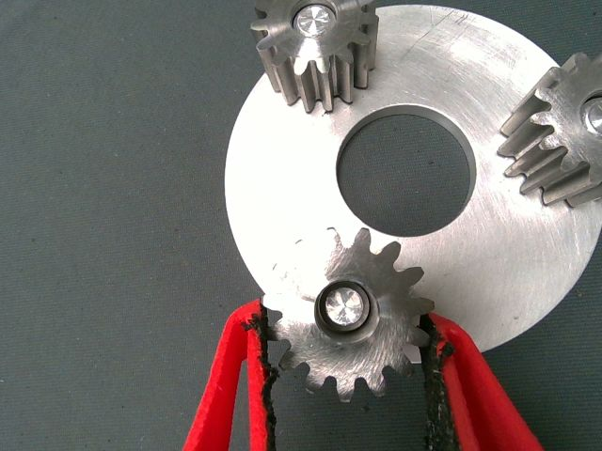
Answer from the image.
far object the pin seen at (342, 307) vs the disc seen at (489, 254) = the disc
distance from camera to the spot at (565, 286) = 12.0 centimeters
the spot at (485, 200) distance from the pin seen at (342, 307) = 7.3 centimeters
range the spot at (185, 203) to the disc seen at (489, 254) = 11.4 centimeters
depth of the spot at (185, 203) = 14.6 centimeters
